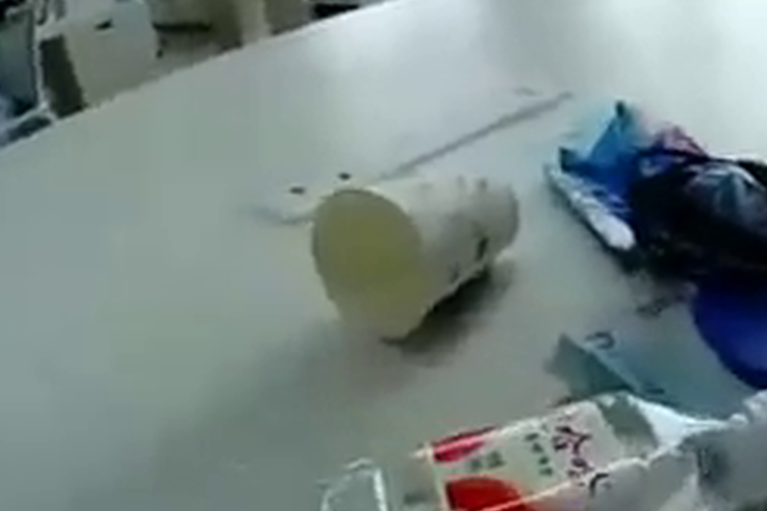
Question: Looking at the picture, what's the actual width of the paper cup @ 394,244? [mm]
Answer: 57 millimeters

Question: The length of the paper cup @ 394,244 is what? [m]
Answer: 0.083 meters

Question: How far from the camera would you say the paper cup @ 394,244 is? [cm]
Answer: 26.8 centimeters

